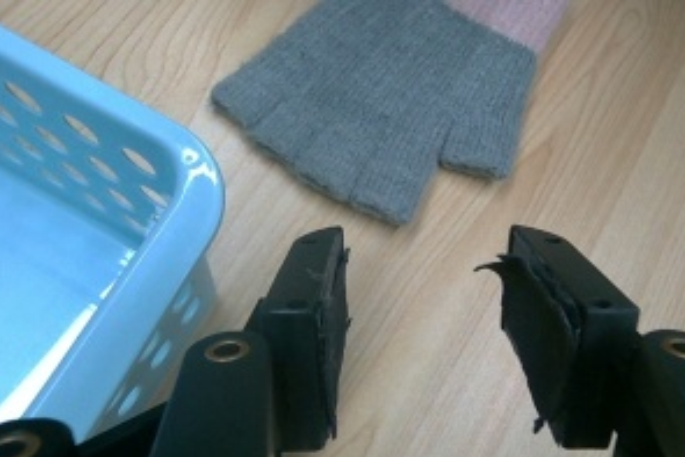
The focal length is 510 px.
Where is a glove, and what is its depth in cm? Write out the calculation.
Pixel: (400, 100)
Endpoints: (226, 112), (521, 112)
Apparent span = 521 - 226 = 295 px
Real span ≈ 12.2 cm
Depth = focal length × real span / apparent span = 510 × 12.2 / 295 = 21.1 cm
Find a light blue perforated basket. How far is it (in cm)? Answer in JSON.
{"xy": [61, 186], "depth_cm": 15.7}
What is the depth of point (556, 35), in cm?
24.5
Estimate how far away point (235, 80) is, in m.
0.20
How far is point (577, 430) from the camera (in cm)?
8.3
